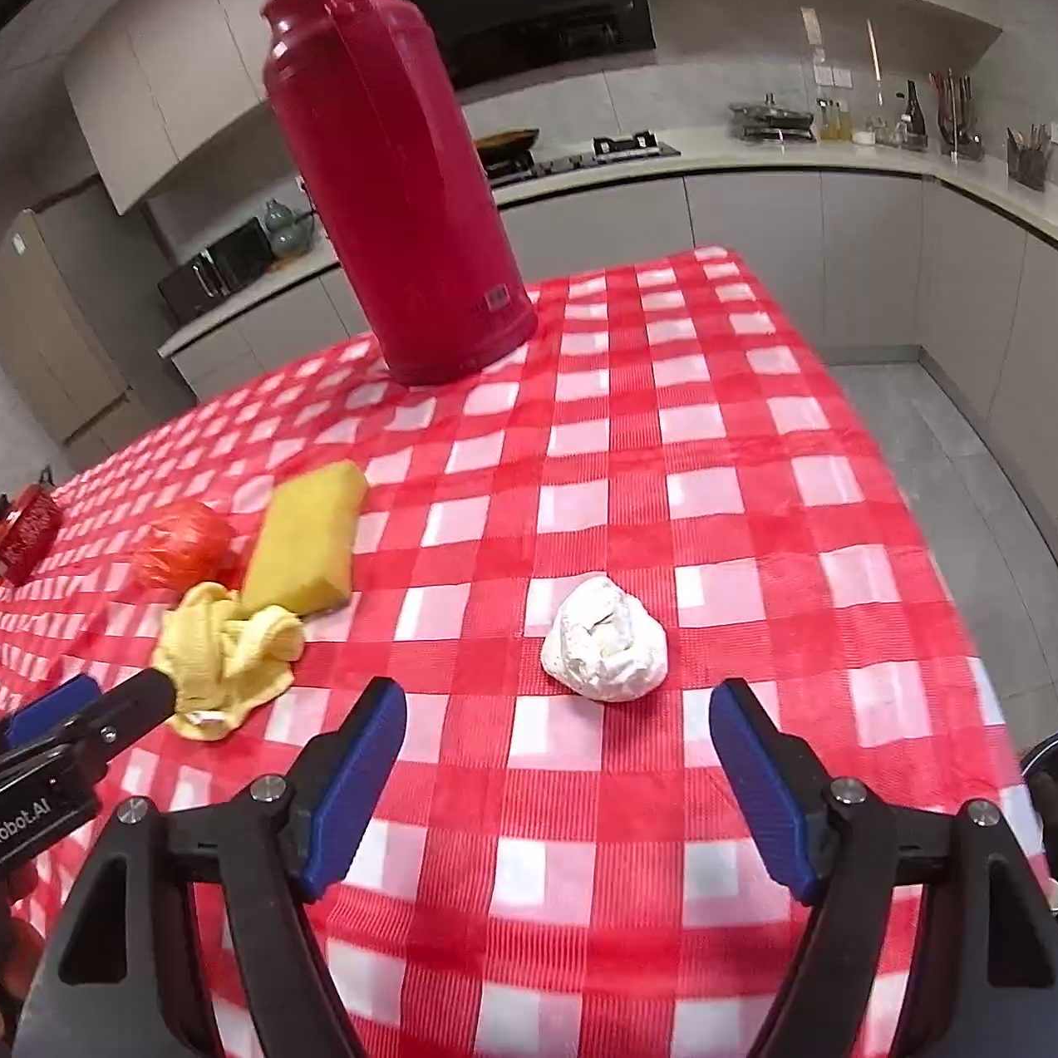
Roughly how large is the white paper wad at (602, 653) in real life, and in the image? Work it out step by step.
Physical span: about 3.9 cm
Edge pixels: (574, 692), (641, 601)
Span in pixels = sqrt((641 - 574)^2 + (692 - 601)^2) = 113 px
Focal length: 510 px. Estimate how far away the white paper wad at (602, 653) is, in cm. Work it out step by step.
Depth = focal length * physical span / span in pixels = 510 * 3.9 / 113 = 17.6 cm
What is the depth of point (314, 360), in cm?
50.3
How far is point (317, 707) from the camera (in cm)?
20.9
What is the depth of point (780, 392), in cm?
26.4
